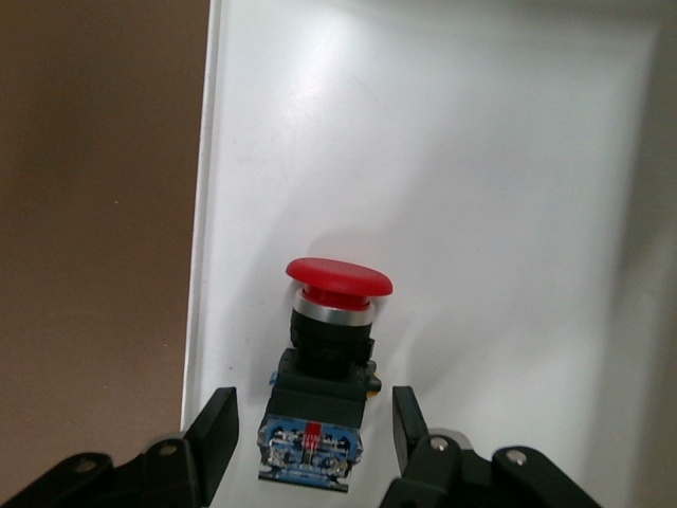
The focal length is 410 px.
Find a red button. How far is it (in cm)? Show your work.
Position in the image: (340, 285)
Edge pixels: (288, 274), (387, 294)
Size in the image = sqrt((387 - 288)^2 + (294 - 274)^2) = 101 px
Actual size: about 3.5 cm
Distance = focal length * actual size / size in the image = 410 * 3.5 / 101 = 14.2 cm
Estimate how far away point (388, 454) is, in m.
0.178
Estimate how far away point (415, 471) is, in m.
0.099
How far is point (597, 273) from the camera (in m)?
0.171
